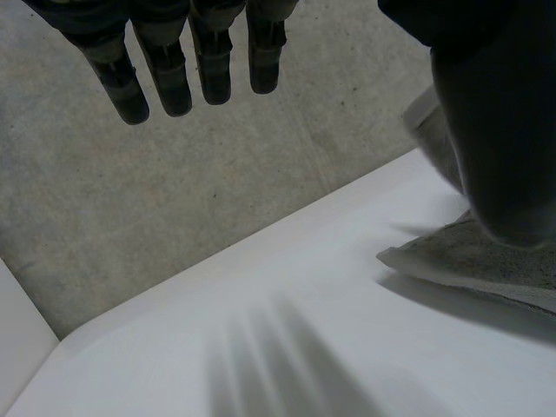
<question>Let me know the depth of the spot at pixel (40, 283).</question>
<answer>roughly 23 inches</answer>
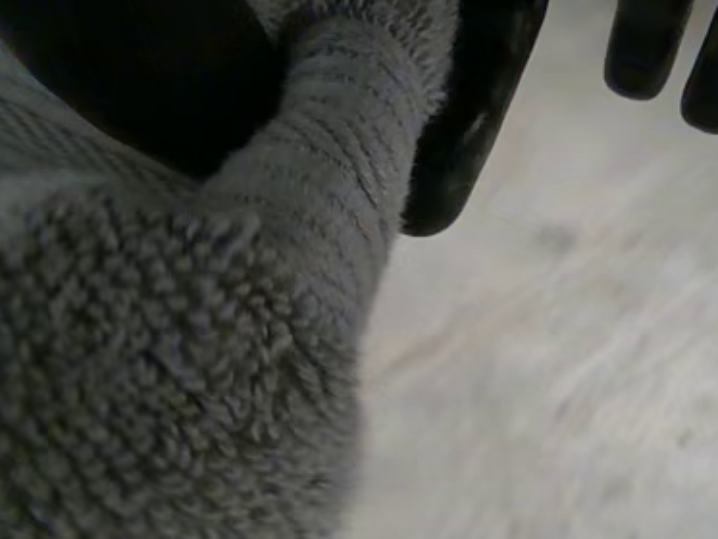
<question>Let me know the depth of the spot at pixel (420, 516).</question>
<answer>roughly 22 inches</answer>
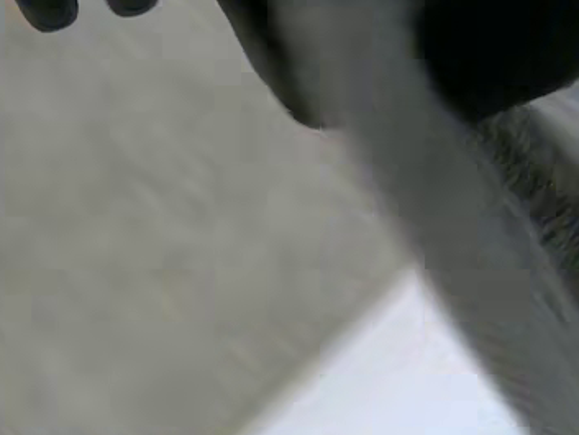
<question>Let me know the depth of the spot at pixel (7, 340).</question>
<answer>roughly 22 inches</answer>
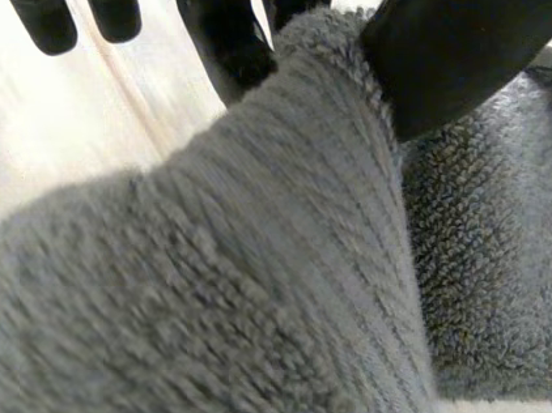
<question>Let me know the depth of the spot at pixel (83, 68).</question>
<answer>roughly 27 inches</answer>
